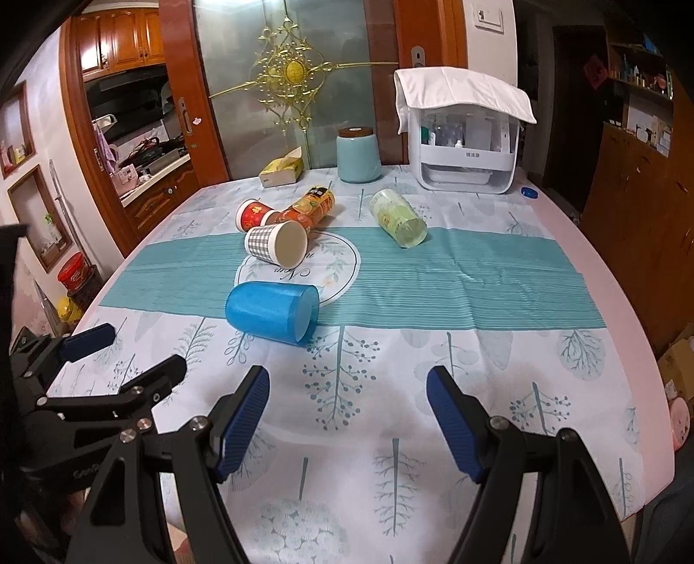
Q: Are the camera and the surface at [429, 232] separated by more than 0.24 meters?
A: yes
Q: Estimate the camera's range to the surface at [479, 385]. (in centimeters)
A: 24.4 centimeters
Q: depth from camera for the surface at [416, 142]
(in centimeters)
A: 50.3 centimeters
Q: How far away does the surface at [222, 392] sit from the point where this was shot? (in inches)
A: 10.5 inches
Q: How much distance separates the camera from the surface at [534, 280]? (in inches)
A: 13.3 inches
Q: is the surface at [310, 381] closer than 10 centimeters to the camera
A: no
